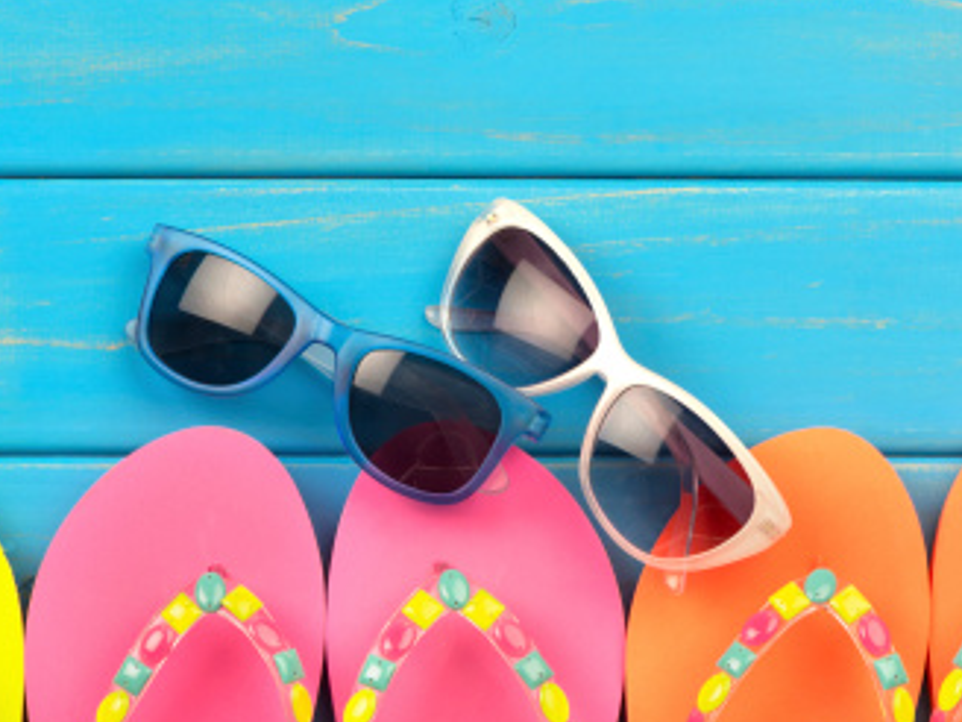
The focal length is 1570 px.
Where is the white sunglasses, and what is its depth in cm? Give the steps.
Pixel: (634, 415)
Opposite edges: (464, 236), (743, 556)
Size in pixels = sqrt((743 - 464)^2 + (556 - 236)^2) = 425 px
Actual size: about 13.9 cm
Depth = focal length * actual size / size in pixels = 1570 * 13.9 / 425 = 51.3 cm
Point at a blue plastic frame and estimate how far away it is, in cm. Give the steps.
Pixel: (344, 362)
Opposite edges: (151, 274), (538, 438)
Size in pixels = sqrt((538 - 151)^2 + (438 - 274)^2) = 420 px
Actual size: about 13.7 cm
Depth = focal length * actual size / size in pixels = 1570 * 13.7 / 420 = 51.2 cm
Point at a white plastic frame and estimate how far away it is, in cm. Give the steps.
Pixel: (614, 388)
Opposite edges: (473, 224), (755, 553)
Size in pixels = sqrt((755 - 473)^2 + (553 - 224)^2) = 433 px
Actual size: about 14.0 cm
Depth = focal length * actual size / size in pixels = 1570 * 14.0 / 433 = 50.8 cm
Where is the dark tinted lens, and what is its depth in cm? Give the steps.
Pixel: (667, 476)
Opposite edges: (611, 409), (722, 544)
Size in pixels = sqrt((722 - 611)^2 + (544 - 409)^2) = 175 px
Actual size: about 5.7 cm
Depth = focal length * actual size / size in pixels = 1570 * 5.7 / 175 = 51.1 cm
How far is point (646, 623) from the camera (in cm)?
53.3
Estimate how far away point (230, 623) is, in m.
0.53
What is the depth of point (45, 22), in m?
0.52
